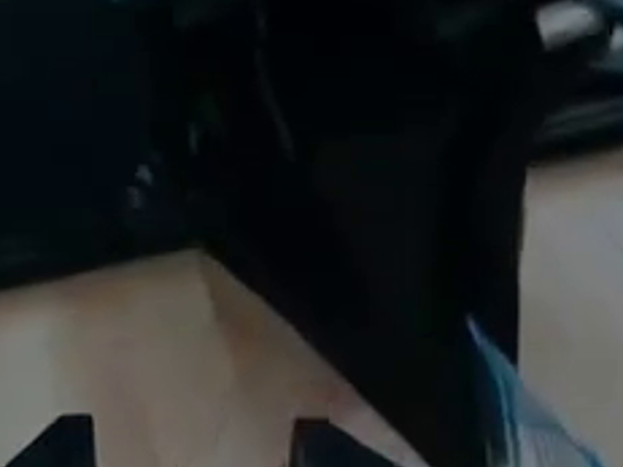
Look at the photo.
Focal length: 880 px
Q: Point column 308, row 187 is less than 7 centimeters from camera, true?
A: no
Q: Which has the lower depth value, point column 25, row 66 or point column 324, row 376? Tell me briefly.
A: Point column 25, row 66, I think.
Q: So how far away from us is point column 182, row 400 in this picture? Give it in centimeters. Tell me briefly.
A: I'd say 40.7 centimeters.
